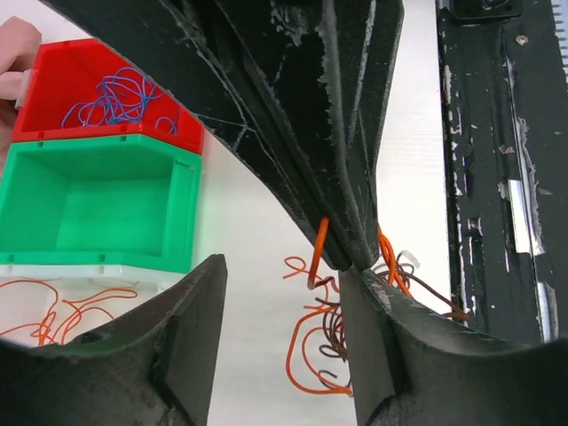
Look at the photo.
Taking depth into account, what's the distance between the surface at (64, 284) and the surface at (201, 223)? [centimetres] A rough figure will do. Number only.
16
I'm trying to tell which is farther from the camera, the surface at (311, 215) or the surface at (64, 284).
surface at (64, 284)
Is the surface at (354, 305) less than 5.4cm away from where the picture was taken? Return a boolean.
False
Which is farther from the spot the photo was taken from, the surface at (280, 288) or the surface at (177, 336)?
surface at (280, 288)
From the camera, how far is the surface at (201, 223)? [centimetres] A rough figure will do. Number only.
40
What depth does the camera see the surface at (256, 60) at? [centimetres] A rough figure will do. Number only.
7
